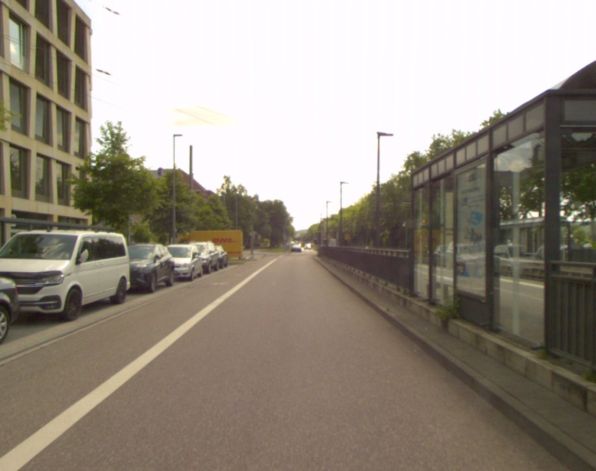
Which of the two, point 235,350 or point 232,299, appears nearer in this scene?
point 235,350

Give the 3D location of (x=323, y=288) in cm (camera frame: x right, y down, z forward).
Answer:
(86, 187, 1711)

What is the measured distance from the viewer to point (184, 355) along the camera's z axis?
750 cm

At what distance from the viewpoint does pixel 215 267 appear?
2951cm

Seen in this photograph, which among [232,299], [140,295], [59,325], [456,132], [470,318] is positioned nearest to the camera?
[470,318]

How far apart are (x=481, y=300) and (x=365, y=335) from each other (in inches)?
101

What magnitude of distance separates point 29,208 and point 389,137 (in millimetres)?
22936

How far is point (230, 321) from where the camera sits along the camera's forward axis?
1061 centimetres

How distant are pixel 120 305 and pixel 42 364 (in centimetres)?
589

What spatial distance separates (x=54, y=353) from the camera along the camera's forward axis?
313 inches

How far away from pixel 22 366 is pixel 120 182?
20423 millimetres

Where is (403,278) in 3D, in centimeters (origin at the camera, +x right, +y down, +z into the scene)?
(231, 96, 1088)

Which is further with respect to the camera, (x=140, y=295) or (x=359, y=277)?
(x=359, y=277)

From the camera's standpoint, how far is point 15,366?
7181 mm

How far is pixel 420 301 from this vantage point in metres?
9.59

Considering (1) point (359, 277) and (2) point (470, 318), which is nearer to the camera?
(2) point (470, 318)

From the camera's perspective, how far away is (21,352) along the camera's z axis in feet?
25.7

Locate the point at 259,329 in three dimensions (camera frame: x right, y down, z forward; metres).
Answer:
(-0.76, 1.83, 9.45)

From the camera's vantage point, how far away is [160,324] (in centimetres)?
1065

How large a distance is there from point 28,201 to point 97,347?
24302mm

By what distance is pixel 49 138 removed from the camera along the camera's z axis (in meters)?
32.0

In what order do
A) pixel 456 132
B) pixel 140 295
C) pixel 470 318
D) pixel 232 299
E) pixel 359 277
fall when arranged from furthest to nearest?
pixel 456 132 → pixel 359 277 → pixel 140 295 → pixel 232 299 → pixel 470 318

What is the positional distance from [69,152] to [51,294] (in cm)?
2851
